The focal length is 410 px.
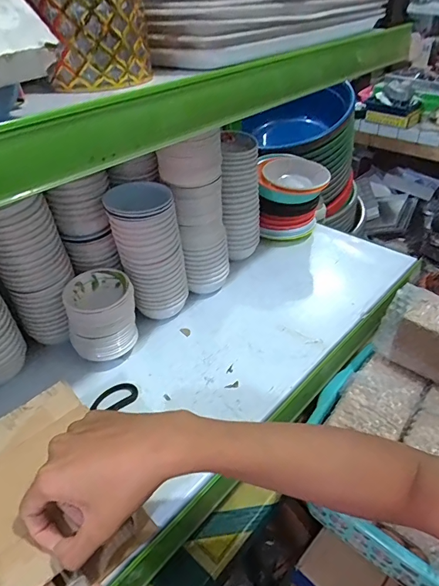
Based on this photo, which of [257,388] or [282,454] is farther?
[257,388]

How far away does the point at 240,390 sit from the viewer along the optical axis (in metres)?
0.535

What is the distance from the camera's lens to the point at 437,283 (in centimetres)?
76.1

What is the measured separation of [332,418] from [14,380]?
17.07 inches

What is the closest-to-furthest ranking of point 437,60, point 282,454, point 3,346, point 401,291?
1. point 282,454
2. point 3,346
3. point 401,291
4. point 437,60

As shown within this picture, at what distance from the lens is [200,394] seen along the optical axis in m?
0.533

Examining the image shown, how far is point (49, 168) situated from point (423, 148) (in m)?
2.042

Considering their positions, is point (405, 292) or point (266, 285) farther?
point (266, 285)

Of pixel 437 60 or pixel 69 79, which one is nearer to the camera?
pixel 69 79

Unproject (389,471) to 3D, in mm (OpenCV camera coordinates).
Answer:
(139, 146, 335)

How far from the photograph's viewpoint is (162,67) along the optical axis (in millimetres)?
405

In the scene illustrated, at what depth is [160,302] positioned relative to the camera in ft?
2.017

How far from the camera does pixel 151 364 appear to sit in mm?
578

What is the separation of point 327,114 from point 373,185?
1.308 meters

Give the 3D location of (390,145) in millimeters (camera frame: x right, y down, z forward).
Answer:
(850, -733, 2037)

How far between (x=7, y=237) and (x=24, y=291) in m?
0.083

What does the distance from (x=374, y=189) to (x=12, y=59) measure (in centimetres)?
223.1

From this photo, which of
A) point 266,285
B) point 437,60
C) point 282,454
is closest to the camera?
point 282,454

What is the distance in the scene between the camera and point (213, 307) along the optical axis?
2.206ft

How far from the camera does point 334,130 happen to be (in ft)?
3.392

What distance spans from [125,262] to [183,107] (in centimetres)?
27.0

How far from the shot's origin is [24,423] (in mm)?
404

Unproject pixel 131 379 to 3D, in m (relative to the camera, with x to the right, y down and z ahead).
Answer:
(-0.120, 0.117, 0.555)
